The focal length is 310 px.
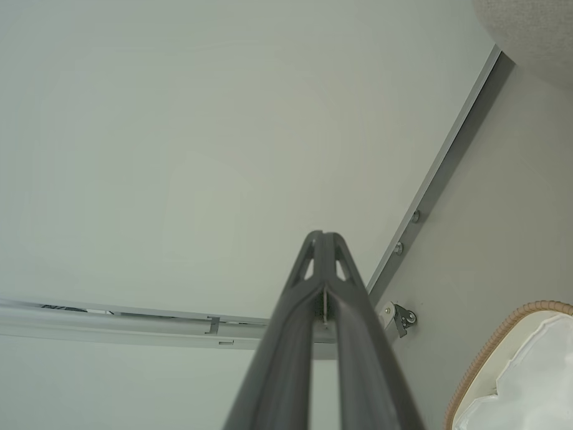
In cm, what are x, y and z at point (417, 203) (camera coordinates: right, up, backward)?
(31.8, 2.8, -71.8)

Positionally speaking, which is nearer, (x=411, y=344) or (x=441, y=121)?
(x=441, y=121)

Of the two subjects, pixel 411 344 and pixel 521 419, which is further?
pixel 411 344

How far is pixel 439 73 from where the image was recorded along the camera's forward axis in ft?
1.828

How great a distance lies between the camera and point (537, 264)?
46.2 centimetres

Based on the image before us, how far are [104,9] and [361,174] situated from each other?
1.771 feet

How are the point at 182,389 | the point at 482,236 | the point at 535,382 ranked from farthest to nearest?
the point at 182,389
the point at 482,236
the point at 535,382

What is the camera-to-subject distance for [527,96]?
529 mm

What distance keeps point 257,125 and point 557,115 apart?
0.531 m

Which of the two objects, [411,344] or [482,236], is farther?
[411,344]

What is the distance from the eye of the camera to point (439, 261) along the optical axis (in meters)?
0.695

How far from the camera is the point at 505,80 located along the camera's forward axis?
0.588 m

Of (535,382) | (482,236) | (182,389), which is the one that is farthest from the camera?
(182,389)

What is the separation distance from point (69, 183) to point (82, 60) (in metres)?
0.244

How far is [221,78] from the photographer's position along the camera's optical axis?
55.4cm

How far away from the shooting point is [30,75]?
0.526 m

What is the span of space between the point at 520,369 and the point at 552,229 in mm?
230

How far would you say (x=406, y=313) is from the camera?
73.6 cm

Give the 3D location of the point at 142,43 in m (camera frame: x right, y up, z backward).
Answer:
(-0.237, 0.283, -0.519)

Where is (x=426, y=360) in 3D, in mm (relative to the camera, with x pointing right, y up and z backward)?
(325, -339, -681)

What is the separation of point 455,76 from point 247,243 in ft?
1.886

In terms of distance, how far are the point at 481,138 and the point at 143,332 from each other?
0.896m

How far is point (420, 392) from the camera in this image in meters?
0.676
